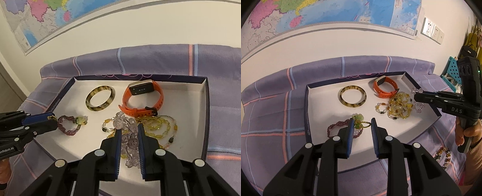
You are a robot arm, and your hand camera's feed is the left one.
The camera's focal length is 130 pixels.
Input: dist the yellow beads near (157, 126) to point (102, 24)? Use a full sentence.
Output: Taking depth into account, the yellow beads near (157, 126) and point (102, 24) are 25.4 centimeters apart.
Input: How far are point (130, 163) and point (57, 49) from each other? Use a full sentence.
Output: The 3D distance between point (130, 163) and point (57, 49) comes to 45.6 centimeters.
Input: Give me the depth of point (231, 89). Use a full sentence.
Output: The camera's distance to point (231, 89) comes out to 15.4 centimeters.
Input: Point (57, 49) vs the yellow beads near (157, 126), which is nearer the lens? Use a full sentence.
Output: Of the yellow beads near (157, 126) and point (57, 49), the one nearer the lens is the yellow beads near (157, 126).
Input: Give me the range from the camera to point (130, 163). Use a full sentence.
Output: Point (130, 163) is at a depth of 12.6 centimeters.
